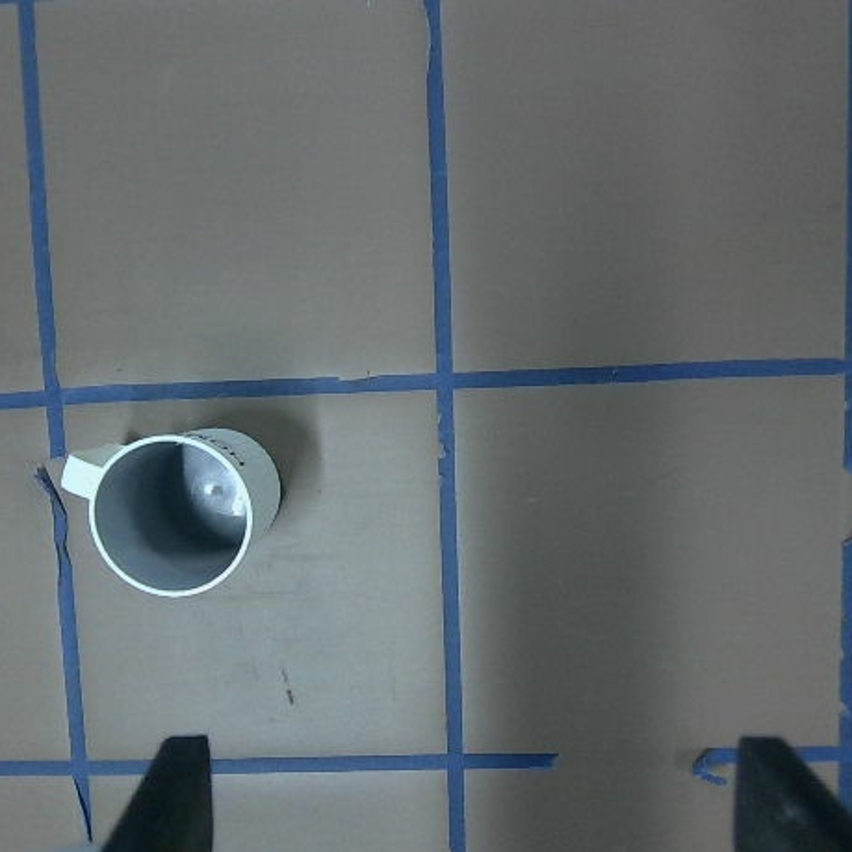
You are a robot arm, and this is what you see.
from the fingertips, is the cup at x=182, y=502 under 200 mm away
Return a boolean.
false
